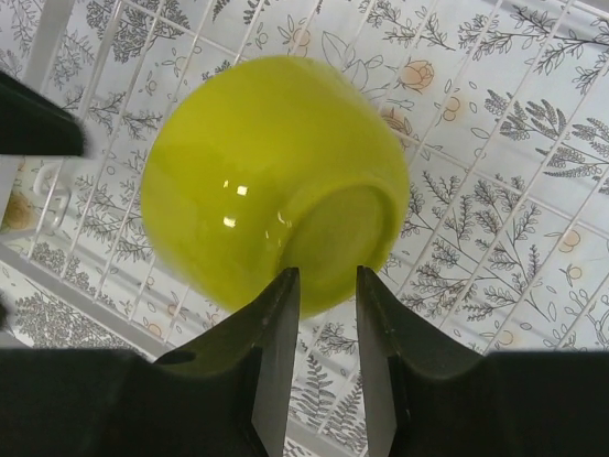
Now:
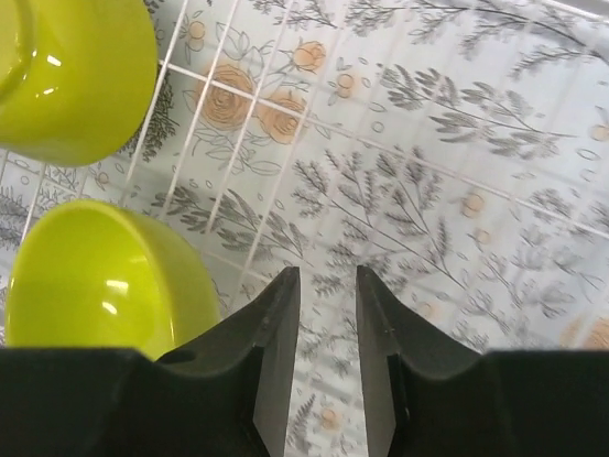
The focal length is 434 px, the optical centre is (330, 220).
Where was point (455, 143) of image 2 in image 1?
[559, 177]
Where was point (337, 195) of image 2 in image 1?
[430, 217]
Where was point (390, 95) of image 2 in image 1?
[497, 122]
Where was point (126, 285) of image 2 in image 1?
hidden
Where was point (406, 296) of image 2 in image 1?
[488, 323]
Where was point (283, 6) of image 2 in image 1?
[395, 21]
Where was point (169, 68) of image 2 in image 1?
hidden
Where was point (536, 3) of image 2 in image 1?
out of view
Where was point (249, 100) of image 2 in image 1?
hidden
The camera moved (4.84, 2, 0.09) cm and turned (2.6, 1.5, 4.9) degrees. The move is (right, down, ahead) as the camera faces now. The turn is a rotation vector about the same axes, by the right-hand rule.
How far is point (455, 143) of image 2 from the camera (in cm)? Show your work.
Same point in image 1: (559, 177)
Lens distortion: small
With the camera's turn undone = (559, 177) rotated by (-2.6, -1.5, -4.9) degrees = (540, 179)
Parallax in x = 540 - 455 = 85 px
Pixels from centre = 540 - 330 = 210 px
Depth = (focal length · move right - pixels from centre · move ahead) / parallax = (434 · 4.84 - 210 · 0.09) / 85 = (2100.56 - 18.9) / 85 = 2081.66 / 85 = 24.5 cm
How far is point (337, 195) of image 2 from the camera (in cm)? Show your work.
Same point in image 1: (430, 217)
Lens distortion: small
With the camera's turn undone = (430, 217) rotated by (-2.6, -1.5, -4.9) degrees = (418, 229)
Parallax in x = 418 - 337 = 81 px
Pixels from centre = 418 - 330 = 88 px
Depth = (focal length · move right - pixels from centre · move ahead) / parallax = (434 · 4.84 - 88 · 0.09) / 81 = (2100.56 - 7.92) / 81 = 2092.64 / 81 = 25.8 cm
